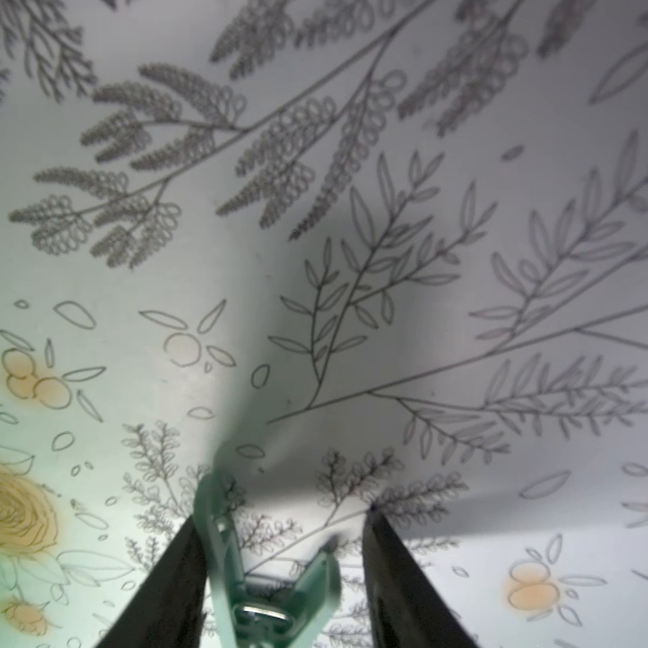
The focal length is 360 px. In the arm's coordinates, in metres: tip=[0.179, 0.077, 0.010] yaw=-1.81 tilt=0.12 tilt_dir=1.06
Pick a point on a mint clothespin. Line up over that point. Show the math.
Mint clothespin: pixel (256, 624)
Where the gripper would land: (284, 521)
Gap right in the picture ≈ -0.009 m
Gap up in the picture ≈ -0.036 m
Picture right, in the arm's axes = (cos(yaw), sin(yaw)) = (cos(-1.81), sin(-1.81)) = (-0.237, -0.972)
Picture up, in the arm's axes = (-sin(yaw), cos(yaw)) = (0.972, -0.237)
Move = gap right * picture right + gap up * picture up = -0.009 * (-0.237, -0.972) + (-0.036) * (0.972, -0.237) = (-0.033, 0.017) m
Target = tip + move = (0.179, 0.077) + (-0.033, 0.017) = (0.146, 0.094) m
Length of the move = sqrt((-0.033)^2 + 0.017^2) = 0.037 m
Lined up already (within 0.02 m)? 0.037 >= 0.02, so no
